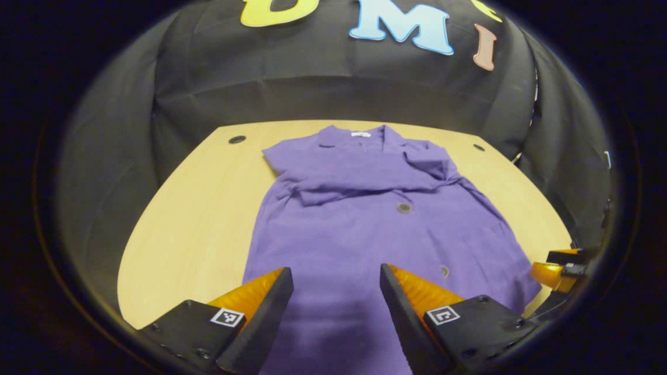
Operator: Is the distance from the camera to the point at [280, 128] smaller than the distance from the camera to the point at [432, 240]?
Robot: no
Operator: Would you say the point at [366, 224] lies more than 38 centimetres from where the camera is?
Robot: no
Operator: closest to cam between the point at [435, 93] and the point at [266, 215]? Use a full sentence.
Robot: Comparing the point at [435, 93] and the point at [266, 215], the smaller distance from the camera belongs to the point at [266, 215].
